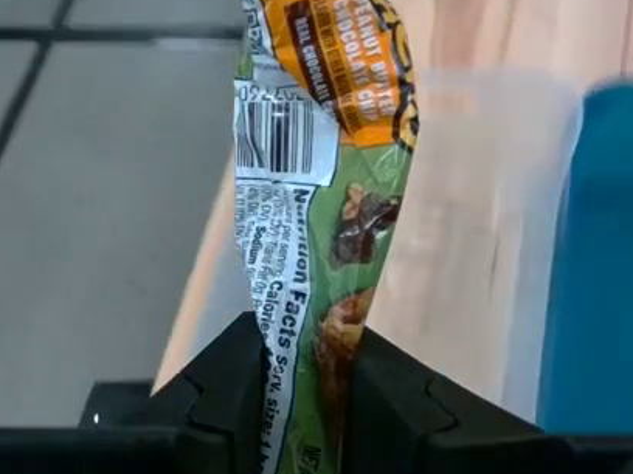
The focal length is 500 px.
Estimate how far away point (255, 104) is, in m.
0.087
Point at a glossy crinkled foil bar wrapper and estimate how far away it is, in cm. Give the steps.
Position in the image: (317, 197)
Opposite edges: (238, 243), (390, 243)
Size in pixels = 390 - 238 = 152 px
Actual size ≈ 2.6 cm
Depth = focal length · actual size / size in pixels = 500 · 2.6 / 152 = 8.6 cm
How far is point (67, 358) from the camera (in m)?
1.441
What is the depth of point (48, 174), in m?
1.718
